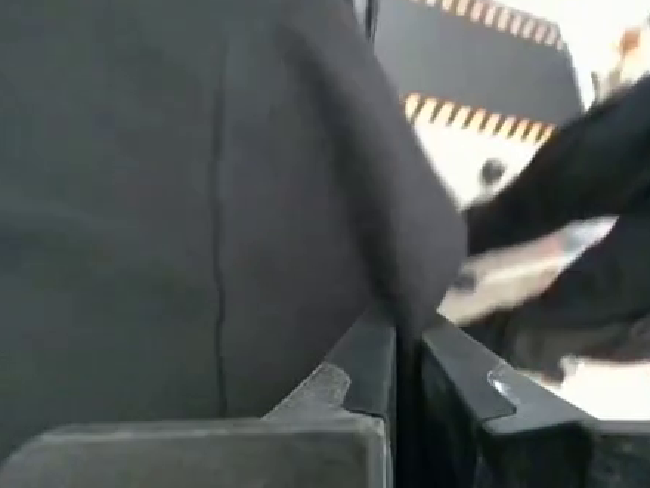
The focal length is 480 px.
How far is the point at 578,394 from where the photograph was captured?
1393 millimetres

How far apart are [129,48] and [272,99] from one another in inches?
2.40

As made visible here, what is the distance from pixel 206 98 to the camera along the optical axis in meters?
0.196

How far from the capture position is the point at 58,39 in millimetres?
186

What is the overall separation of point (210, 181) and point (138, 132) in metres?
0.033

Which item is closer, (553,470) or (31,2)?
(553,470)

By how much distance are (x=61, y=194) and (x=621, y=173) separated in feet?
2.217

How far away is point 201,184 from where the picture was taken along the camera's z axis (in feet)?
0.631

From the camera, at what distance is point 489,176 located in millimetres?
1544

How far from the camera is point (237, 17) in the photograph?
0.640 feet

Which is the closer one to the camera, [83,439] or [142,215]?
[83,439]

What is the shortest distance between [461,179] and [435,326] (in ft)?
4.812

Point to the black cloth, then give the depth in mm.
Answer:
(389, 305), 102 mm

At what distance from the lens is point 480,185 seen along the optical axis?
4.945ft

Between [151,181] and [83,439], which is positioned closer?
[83,439]

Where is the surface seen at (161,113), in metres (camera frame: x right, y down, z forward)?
(-0.064, -0.052, 0.194)

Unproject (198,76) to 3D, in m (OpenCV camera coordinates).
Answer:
(-0.051, -0.068, 0.196)

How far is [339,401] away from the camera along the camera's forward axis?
2.49 inches
